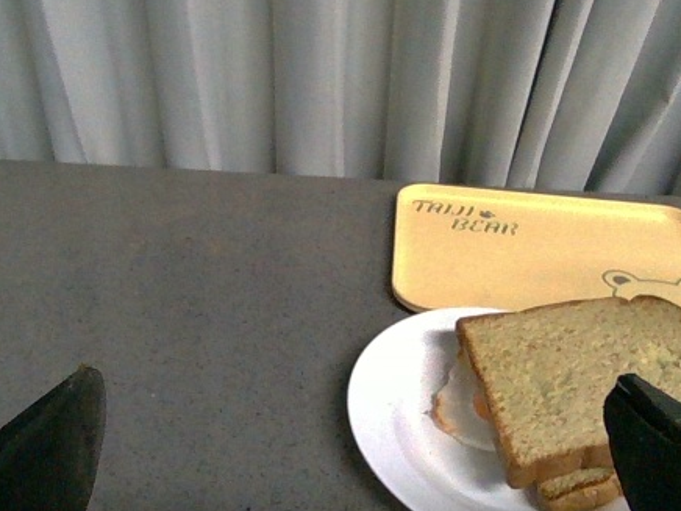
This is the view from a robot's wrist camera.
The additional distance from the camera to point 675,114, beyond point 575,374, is 32 centimetres.
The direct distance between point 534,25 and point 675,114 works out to 20 centimetres.
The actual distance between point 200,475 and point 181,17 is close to 45 centimetres.
